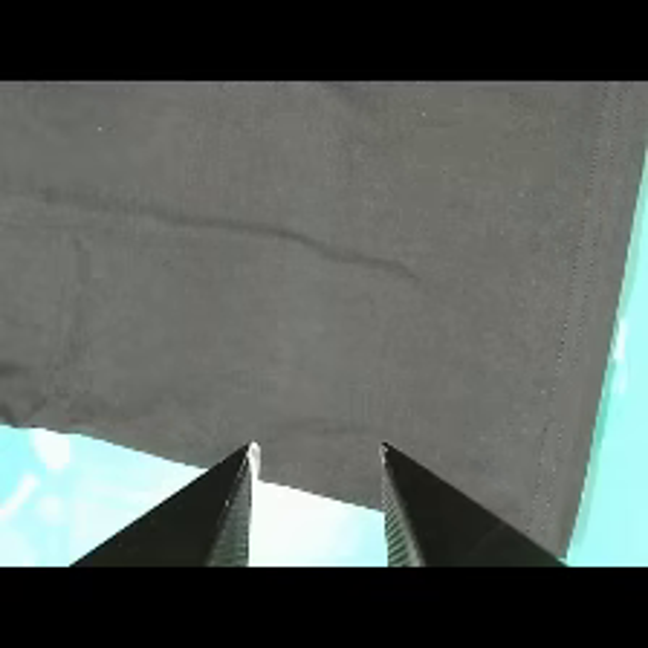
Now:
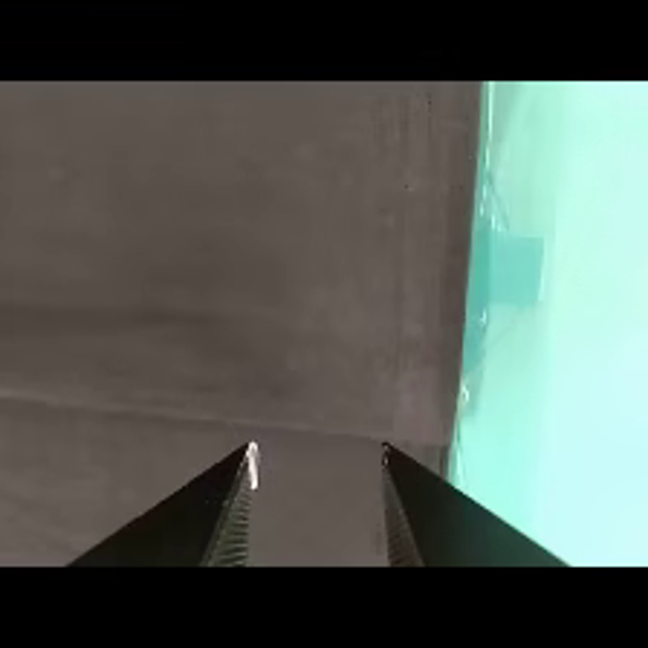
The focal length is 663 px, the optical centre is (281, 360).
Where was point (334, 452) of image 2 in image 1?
[545, 327]
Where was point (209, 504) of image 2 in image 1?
on the gripper
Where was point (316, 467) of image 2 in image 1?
[526, 340]
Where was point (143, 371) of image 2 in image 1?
[389, 239]
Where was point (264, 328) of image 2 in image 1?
[505, 208]
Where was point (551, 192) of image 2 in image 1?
out of view
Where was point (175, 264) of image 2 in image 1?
[438, 148]
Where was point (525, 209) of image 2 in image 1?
out of view
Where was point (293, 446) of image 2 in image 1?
[508, 319]
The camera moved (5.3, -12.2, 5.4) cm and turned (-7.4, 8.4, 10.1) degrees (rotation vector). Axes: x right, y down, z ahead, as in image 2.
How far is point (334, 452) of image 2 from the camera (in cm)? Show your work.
Match in image 1: (545, 327)
Lens distortion: small
Corrected for the turn = (545, 327) rotated by (7.4, -8.4, -10.1) degrees = (425, 207)
Disparity in y = 207 - 452 = -245 px
Pixels from centre = 207 - 360 = -153 px
Depth = (focal length * move down - pixels from centre * move ahead) / disparity = (663 * (-12.2) - (-153) * 5.4) / (-245) = (-8088.6 - (-826.2)) / (-245) = -7262.4 / (-245) = 29.6 cm
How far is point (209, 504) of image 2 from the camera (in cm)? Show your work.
Match in image 1: it moves with the camera, so can't triangulate
Depth: about 13.0 cm
